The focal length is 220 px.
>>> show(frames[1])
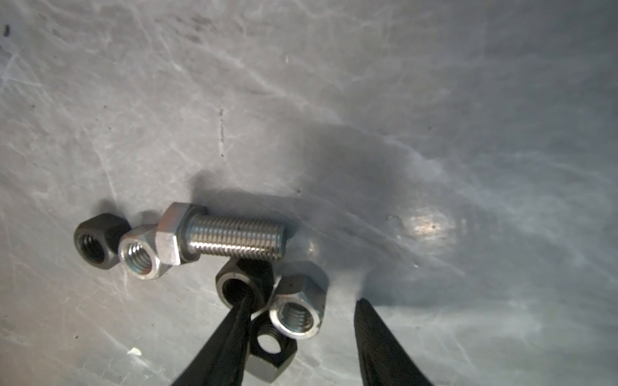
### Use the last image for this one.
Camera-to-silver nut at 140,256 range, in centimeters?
It's about 11.2 centimeters away.

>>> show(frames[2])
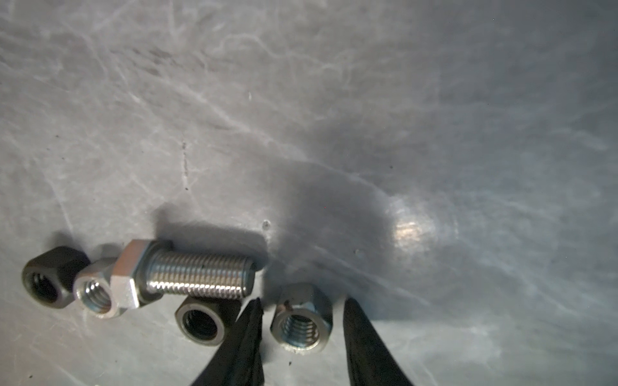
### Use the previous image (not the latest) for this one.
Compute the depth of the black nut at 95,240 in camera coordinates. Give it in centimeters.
About 11.5 centimeters.

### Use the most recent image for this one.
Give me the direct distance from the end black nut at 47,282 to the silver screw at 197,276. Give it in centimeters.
Straight line: 8.6 centimeters.

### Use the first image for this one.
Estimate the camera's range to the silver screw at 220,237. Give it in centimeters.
Close to 8.8 centimeters.

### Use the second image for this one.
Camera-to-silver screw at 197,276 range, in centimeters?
The depth is 8.4 centimeters.

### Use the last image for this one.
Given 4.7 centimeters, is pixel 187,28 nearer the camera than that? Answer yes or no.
No

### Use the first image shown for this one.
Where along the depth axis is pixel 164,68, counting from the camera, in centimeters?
Its depth is about 8.9 centimeters.

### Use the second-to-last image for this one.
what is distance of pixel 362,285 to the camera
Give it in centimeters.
It's about 9.8 centimeters away.

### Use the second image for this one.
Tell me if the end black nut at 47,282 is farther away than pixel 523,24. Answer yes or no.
Yes

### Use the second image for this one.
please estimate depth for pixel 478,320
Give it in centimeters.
Somewhere near 8.9 centimeters.

